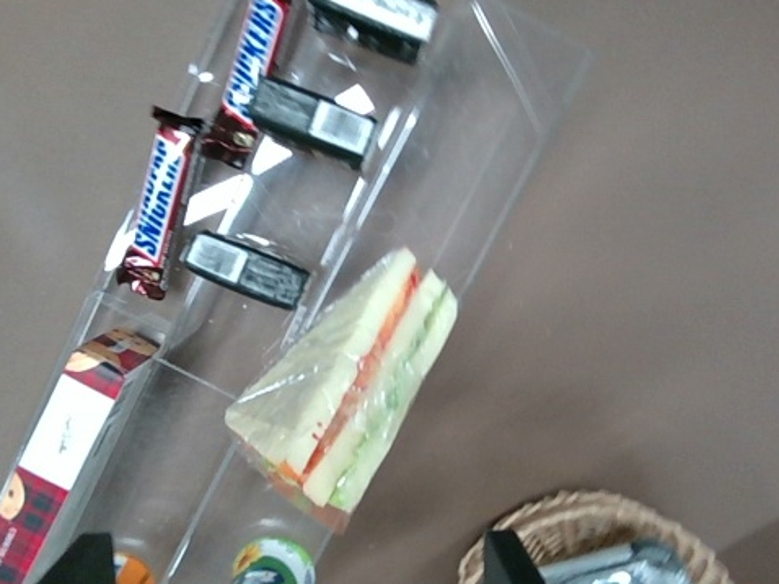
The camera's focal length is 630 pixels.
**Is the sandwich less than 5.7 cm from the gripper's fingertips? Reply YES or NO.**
NO

